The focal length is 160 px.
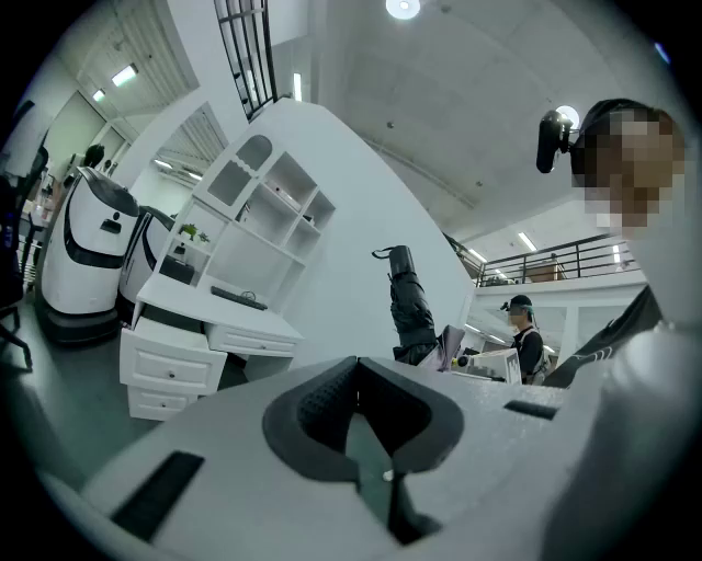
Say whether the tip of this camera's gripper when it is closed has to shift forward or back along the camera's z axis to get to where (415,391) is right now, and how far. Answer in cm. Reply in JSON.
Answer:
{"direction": "back", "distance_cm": 4.7}

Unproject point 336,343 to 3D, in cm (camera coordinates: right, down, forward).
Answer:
(-14.5, 58.1, 140.2)

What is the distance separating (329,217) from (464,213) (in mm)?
5480

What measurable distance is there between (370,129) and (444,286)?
15.174 feet

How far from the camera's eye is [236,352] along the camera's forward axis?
73.4cm

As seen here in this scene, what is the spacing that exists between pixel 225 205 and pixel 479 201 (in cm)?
609.3

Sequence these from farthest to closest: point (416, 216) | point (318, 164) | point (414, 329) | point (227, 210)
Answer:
point (416, 216), point (318, 164), point (227, 210), point (414, 329)

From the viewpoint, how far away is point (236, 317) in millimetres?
818

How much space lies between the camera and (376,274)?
160.8 cm

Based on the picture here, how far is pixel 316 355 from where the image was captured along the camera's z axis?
1.35 metres

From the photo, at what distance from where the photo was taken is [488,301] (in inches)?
136.75

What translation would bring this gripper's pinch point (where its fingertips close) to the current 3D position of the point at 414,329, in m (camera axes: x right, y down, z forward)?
(0.064, 0.006, 0.071)

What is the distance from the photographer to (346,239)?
60.08 inches

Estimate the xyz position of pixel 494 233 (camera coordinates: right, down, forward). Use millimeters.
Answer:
(4603, -1446, 4309)

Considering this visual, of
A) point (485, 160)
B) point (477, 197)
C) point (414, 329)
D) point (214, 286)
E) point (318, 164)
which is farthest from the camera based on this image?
point (477, 197)

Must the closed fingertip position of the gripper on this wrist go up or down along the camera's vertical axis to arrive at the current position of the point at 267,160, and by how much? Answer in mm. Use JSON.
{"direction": "up", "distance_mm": 833}

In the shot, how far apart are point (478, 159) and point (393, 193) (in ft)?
11.98

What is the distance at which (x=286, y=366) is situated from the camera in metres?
1.12

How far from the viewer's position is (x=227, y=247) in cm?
118.1

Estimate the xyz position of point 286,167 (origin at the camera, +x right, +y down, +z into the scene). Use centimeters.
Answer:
(-50.4, -85.5, 107.8)

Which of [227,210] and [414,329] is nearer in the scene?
[414,329]

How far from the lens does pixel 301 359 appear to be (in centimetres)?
130.8

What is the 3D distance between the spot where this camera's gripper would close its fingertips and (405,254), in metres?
0.16

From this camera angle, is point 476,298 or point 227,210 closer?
point 227,210

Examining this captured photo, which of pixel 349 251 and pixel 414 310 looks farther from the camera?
pixel 349 251

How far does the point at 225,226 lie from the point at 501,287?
5.08 meters

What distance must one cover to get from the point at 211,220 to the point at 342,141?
67.91 inches
